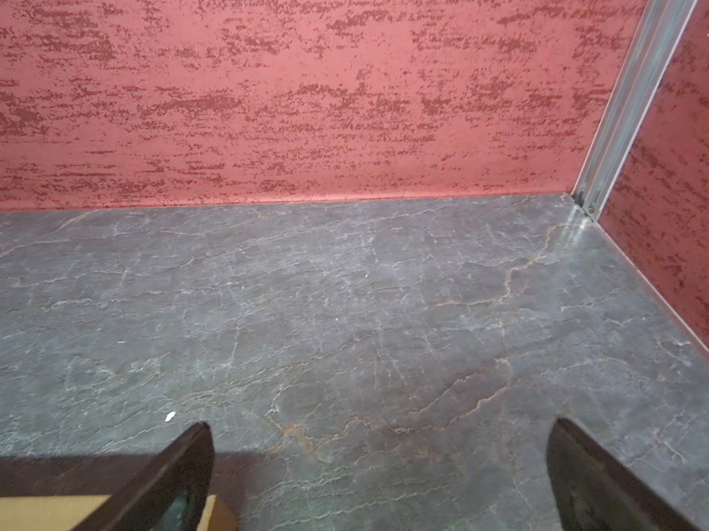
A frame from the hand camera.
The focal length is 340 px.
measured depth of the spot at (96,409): 289 millimeters
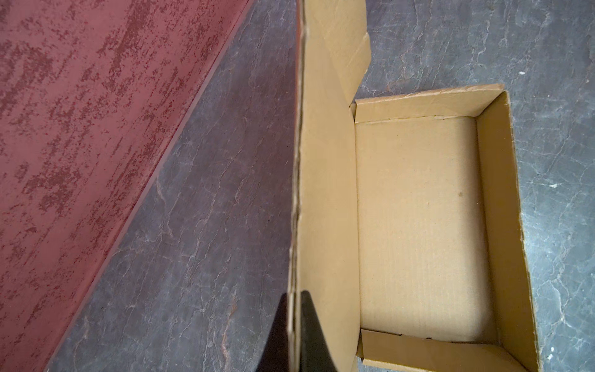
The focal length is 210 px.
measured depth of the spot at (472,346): 234 millimeters
